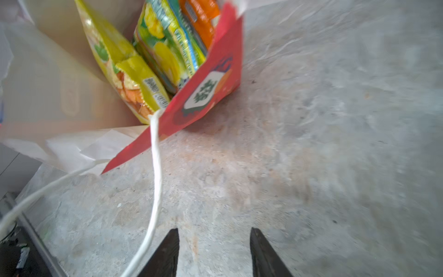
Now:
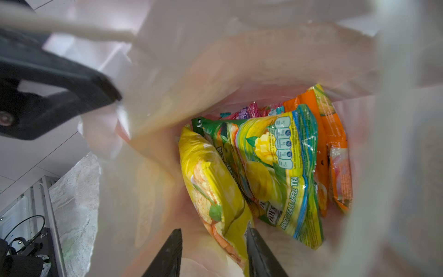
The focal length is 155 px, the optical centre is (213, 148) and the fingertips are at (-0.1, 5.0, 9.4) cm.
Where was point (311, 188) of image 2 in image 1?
[189, 34]
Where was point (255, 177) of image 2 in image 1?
[165, 63]
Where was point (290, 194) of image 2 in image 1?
[184, 53]
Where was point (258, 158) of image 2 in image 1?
[155, 38]
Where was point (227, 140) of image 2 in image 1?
[135, 40]
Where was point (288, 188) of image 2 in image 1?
[179, 46]
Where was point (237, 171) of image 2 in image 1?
[154, 69]
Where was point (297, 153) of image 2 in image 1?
[166, 6]
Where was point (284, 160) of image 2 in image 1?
[163, 19]
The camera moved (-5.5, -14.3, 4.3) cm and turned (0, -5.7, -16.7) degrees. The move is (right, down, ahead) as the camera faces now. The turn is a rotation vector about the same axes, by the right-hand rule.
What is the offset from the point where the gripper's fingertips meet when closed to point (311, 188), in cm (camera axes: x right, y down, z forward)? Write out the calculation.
In image 1: (189, 34)
Lens distortion: small, but non-square pixels can throw off triangulation
Depth by eye ≈ 12.8 cm
Right of the camera ≈ 8.1 cm
Down from the camera ≈ 3.0 cm
From the fingertips = (right, down, depth) - fingertips = (8.1, 3.0, 12.8) - (-0.1, 5.0, 9.4) = (8.2, -2.0, 3.4) cm
If I closed now, would that point be between the fingertips? no
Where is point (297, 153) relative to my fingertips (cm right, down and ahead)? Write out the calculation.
In image 1: (166, 6)
Lens distortion: small, but non-square pixels can throw off triangulation
Depth by eye ≈ 12.1 cm
Right of the camera = (x - centre x) × depth / focal length = (297 - 213) × 12.1 / 155 = 6.6 cm
Down from the camera = (y - centre y) × depth / focal length = (153 - 148) × 12.1 / 155 = 0.4 cm
From the fingertips = (right, down, depth) - fingertips = (6.6, 0.4, 12.1) - (-0.1, 5.0, 9.4) = (6.7, -4.6, 2.7) cm
If I closed now, would that point be between the fingertips? no
